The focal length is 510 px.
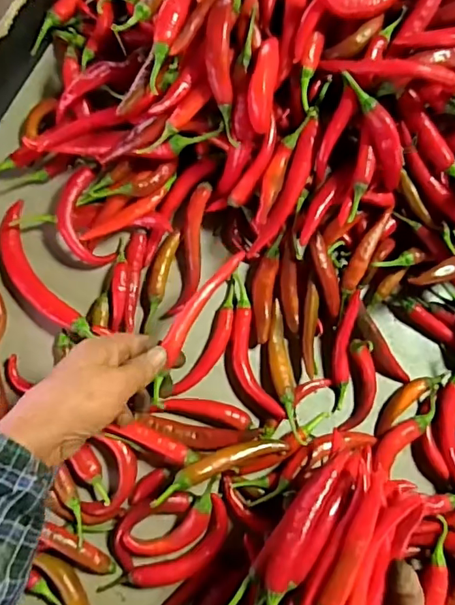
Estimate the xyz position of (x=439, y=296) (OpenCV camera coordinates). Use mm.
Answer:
(209, -6, 489)

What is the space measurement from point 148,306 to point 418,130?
281mm

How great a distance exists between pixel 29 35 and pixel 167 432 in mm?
389

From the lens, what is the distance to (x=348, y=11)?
0.38 meters

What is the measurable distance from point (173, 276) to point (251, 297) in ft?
0.27

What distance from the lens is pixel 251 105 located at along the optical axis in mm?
392

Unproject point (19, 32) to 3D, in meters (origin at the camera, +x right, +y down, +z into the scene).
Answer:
(-0.189, -0.248, 0.469)

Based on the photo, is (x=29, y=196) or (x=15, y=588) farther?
(x=29, y=196)

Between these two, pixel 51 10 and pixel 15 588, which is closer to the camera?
pixel 15 588

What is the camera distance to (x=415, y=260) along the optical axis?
1.477 feet

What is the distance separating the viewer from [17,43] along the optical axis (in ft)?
1.55

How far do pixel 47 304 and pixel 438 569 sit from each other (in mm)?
407

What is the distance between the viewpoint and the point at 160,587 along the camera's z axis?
1.439 feet

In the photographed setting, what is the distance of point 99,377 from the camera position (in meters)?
0.34

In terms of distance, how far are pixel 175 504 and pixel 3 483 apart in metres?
0.18

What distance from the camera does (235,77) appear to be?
408mm

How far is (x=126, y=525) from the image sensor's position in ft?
1.45

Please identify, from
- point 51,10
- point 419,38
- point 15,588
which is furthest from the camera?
point 51,10

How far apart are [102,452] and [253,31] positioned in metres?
0.38

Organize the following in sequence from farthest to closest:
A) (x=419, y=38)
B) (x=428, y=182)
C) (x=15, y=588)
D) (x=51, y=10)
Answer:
(x=51, y=10) > (x=428, y=182) > (x=419, y=38) > (x=15, y=588)

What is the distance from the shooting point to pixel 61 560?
435 millimetres

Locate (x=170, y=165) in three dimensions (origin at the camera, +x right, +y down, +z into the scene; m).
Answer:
(-0.053, -0.126, 0.467)
